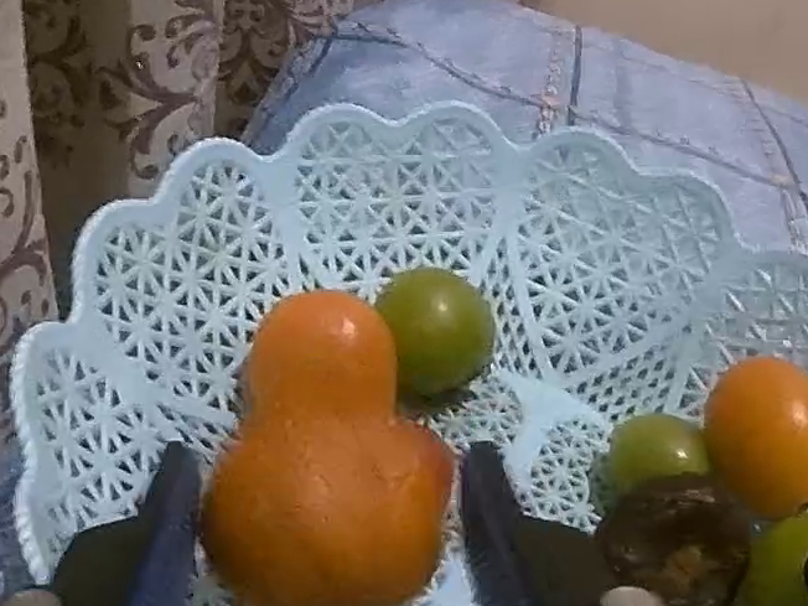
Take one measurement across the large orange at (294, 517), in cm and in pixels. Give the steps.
Physical size ≈ 3.4 cm
Opposite edges: (203, 512), (442, 527)
Size in pixels = √((442 - 203)² + (527 - 512)²) = 239 px
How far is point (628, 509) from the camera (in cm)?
15.8
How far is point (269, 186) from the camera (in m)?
0.21
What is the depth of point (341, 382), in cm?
17.6
